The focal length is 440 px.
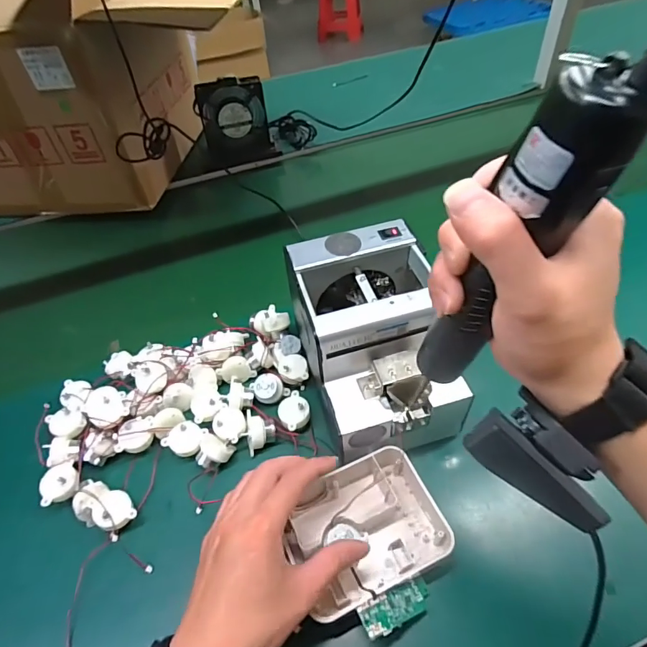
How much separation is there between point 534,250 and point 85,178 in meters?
0.737

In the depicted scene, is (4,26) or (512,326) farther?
(4,26)

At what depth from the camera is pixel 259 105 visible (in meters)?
0.804

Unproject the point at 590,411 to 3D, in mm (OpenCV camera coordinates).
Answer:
(131, 43, 214)

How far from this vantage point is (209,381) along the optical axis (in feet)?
1.545

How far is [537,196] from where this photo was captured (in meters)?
0.174

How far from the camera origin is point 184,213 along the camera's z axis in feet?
2.712

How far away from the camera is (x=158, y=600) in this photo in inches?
14.79

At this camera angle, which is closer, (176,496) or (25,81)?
(176,496)

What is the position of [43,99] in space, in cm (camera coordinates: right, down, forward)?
(-39.7, -31.7, 61.7)

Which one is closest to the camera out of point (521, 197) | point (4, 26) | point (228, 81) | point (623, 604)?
point (521, 197)

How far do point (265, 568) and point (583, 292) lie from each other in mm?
249

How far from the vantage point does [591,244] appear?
0.196 metres

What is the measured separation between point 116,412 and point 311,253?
252mm

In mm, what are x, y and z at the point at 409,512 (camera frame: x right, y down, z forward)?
(78, 172, 396)

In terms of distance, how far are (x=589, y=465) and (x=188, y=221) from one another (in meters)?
0.770

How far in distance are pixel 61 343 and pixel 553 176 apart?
87.4cm

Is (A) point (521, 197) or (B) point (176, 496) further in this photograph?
(B) point (176, 496)

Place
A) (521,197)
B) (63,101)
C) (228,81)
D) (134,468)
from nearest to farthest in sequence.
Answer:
(521,197), (134,468), (63,101), (228,81)

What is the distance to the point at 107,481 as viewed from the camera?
17.22 inches

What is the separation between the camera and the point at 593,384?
20.9cm

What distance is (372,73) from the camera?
3.641 ft

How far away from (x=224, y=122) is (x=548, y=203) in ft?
2.462
